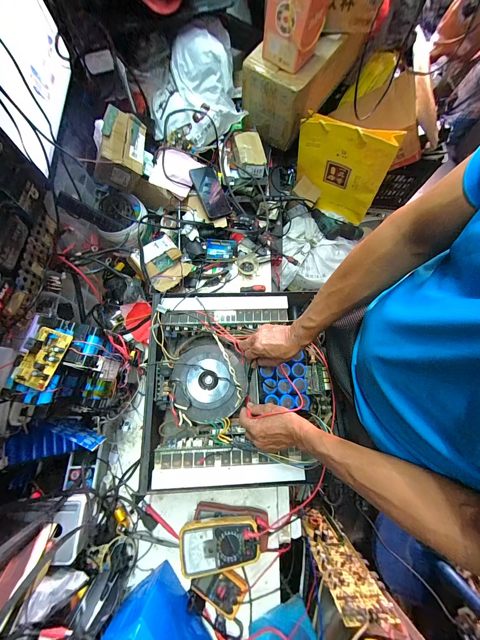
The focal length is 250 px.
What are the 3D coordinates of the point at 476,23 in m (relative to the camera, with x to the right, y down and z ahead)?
(0.781, -0.983, 0.815)

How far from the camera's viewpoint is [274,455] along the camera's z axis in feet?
1.64

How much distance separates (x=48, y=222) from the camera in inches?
22.27

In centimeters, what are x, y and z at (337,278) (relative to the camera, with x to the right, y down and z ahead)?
(16.3, -6.9, 41.0)

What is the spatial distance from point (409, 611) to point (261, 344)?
1.01 meters

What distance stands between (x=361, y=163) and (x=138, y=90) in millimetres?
685

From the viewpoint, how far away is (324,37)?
0.72 metres

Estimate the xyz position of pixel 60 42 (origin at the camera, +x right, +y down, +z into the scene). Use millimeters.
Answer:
(-453, -701, 621)

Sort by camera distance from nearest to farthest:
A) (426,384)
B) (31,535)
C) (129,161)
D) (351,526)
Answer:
(426,384)
(31,535)
(129,161)
(351,526)

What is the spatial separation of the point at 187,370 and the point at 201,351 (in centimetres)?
5.7

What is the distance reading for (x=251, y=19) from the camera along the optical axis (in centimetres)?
80.6

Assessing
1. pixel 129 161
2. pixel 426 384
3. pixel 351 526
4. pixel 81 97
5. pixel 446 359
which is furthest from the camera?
pixel 351 526

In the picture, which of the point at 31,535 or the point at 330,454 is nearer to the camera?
the point at 330,454

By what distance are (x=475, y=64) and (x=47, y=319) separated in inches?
64.25

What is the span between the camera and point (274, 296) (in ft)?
2.04

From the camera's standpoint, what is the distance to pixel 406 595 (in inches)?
30.51

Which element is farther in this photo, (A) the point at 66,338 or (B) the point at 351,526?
(B) the point at 351,526

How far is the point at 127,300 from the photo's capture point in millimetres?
685

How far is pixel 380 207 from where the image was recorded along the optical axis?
51.19 inches

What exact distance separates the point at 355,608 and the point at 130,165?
121.9cm

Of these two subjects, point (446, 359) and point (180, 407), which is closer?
point (446, 359)

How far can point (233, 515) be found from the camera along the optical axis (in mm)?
547

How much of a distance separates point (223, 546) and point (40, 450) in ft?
1.37
